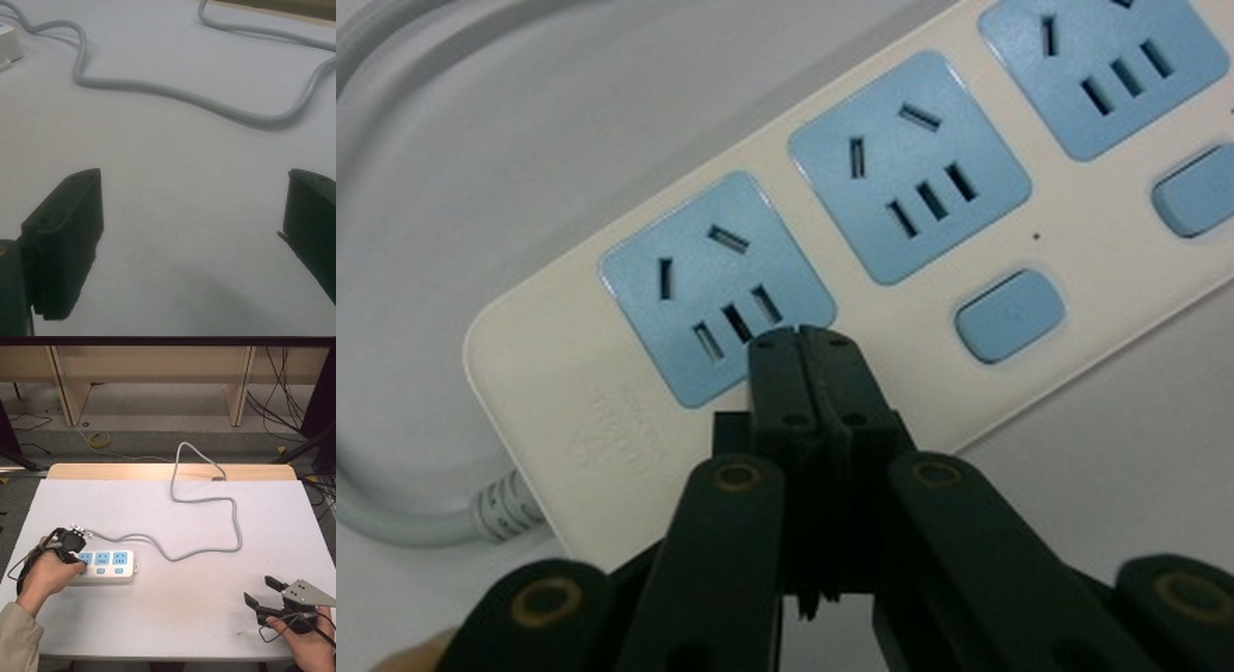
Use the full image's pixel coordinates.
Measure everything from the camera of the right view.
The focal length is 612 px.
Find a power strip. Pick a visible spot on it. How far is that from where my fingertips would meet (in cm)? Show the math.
Where the fingertips would meet: at (800, 376), depth ≈ 11.4 cm
Power strip: at (881, 238), depth ≈ 11.2 cm
Ahead = object depth - fingertip depth = 11.2 - 11.4 = -0.2 cm
Right of the fingertips ≈ 1.5 cm
Down from the fingertips ≈ -2.5 cm
Straight-line distance = sqrt(ahead^2 + right^2 + down^2) = sqrt((-0.2)^2 + 1.5^2 + (-2.5)^2) = 2.9 cm
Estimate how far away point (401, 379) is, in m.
0.147
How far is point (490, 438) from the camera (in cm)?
14.5
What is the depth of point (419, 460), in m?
0.146
